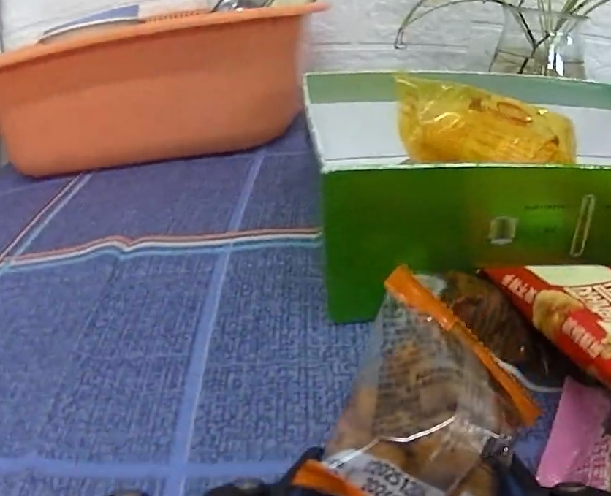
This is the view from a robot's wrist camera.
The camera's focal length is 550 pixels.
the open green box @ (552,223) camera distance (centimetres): 20.3
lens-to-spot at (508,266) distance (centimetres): 21.1
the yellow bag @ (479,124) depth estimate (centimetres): 22.6
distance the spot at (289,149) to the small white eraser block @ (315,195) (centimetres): Small white eraser block not visible.
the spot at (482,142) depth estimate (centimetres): 22.3
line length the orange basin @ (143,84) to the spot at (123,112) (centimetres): 3.0
